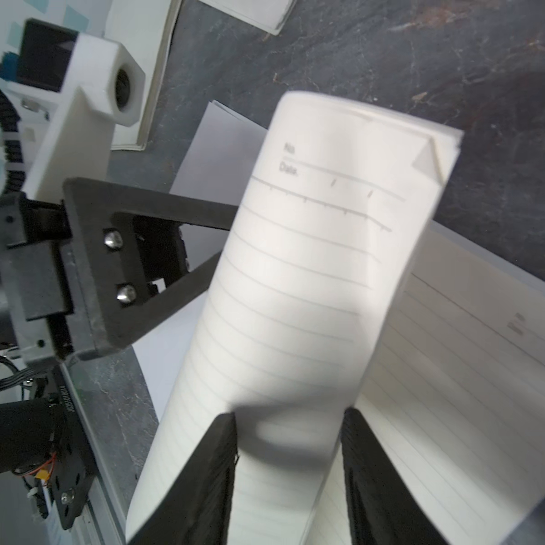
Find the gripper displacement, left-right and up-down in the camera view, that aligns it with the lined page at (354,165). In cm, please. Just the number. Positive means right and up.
[+1.7, +7.3]
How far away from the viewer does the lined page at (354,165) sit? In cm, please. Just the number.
8.4
